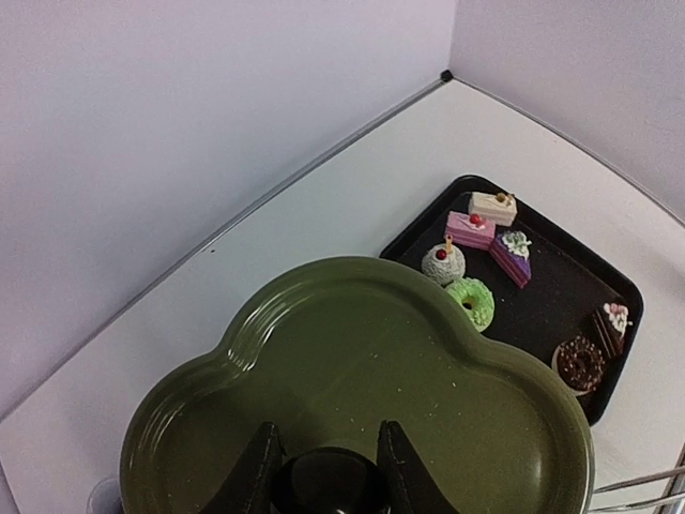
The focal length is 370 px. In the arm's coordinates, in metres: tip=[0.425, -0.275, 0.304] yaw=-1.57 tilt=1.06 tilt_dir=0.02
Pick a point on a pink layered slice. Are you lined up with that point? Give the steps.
Pink layered slice: at (465, 232)
Spot straight below the gripper: (346, 467)
Error right in the picture ≈ 0.162 m
Error up in the picture ≈ 0.274 m
Picture right, in the arm's axes = (cos(yaw), sin(yaw)) = (cos(-1.57), sin(-1.57)) = (0.001, -1.000)
Picture up, in the arm's axes = (-sin(yaw), cos(yaw)) = (1.000, 0.001)
Move = error right · picture right + error up · picture up = 0.162 · (0.001, -1.000) + 0.274 · (1.000, 0.001) = (0.274, -0.162) m
Goal = tip + move = (0.425, -0.275) + (0.274, -0.162) = (0.699, -0.437) m
Distance to move = √(0.274² + (-0.162)²) = 0.318 m
Lined up (within 0.02 m)? 0.318 ≥ 0.02, so no
